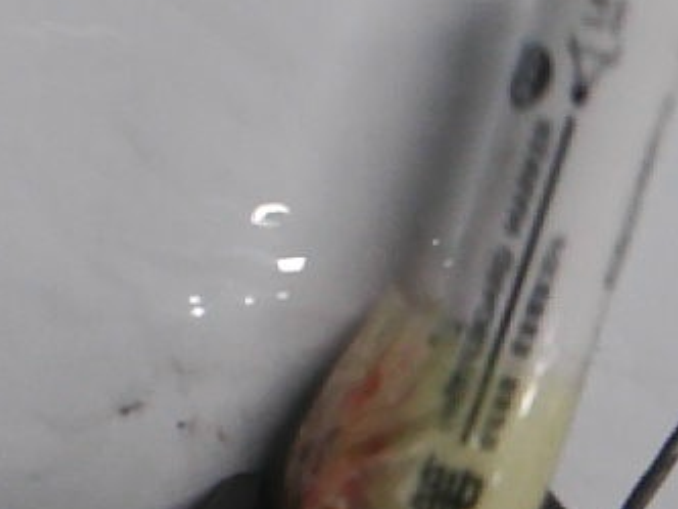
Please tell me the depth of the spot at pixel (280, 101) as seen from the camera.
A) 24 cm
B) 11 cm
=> B) 11 cm
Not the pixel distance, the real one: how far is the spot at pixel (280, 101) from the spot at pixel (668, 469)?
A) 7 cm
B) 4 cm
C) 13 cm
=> A) 7 cm
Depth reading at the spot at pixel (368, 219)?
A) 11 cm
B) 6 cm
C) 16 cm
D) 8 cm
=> A) 11 cm
